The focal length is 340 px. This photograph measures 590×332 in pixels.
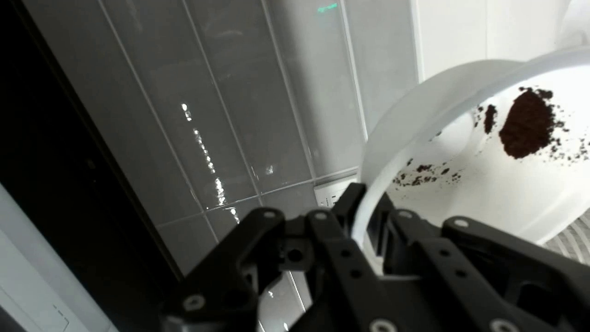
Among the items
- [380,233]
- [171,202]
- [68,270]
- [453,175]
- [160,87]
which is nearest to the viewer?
[380,233]

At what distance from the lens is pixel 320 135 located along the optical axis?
563 mm

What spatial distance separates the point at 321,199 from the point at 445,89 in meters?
0.486

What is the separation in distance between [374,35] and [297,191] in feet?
0.932

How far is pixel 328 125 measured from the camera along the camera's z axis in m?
0.558

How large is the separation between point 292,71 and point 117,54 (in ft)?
0.815

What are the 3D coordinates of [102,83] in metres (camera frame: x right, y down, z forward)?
(-0.279, -0.120, 0.485)

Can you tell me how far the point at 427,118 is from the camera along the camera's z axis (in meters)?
0.130

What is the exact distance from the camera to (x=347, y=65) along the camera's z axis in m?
0.521

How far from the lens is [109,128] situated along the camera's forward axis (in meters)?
0.513

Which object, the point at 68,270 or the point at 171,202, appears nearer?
the point at 68,270

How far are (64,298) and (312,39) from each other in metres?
0.444

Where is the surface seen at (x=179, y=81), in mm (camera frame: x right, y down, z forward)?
(-173, -126, 498)

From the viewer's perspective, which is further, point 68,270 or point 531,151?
point 68,270

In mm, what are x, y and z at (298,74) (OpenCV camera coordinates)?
(2, -142, 516)

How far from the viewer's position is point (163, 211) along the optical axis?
1.928 feet

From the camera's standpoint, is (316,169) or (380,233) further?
(316,169)

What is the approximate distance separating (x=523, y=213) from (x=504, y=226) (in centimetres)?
1.3

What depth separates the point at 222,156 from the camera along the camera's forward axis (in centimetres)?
55.6

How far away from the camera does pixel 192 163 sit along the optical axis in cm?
55.4

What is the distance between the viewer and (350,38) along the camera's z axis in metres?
0.506

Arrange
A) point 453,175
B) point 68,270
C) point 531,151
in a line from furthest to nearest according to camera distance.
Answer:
point 68,270 → point 453,175 → point 531,151

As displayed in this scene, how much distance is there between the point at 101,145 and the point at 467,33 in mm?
581
